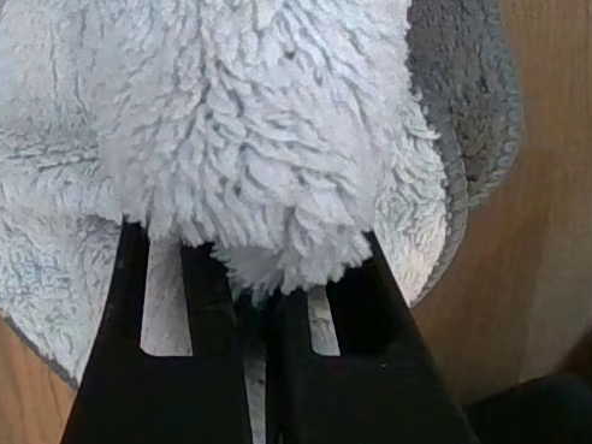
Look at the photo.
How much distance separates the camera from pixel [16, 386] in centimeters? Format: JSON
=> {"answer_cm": 51.7}
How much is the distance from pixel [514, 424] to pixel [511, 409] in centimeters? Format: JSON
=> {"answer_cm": 1.9}
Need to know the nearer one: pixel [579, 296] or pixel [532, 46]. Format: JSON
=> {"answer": "pixel [532, 46]"}
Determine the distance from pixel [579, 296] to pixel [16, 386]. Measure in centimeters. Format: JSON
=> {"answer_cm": 37.3}
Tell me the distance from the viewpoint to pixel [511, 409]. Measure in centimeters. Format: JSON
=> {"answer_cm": 52.1}
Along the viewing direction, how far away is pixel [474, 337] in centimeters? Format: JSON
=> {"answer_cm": 54.2}
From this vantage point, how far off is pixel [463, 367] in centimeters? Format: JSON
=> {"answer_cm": 55.2}
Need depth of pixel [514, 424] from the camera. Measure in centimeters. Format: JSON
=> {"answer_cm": 50.3}
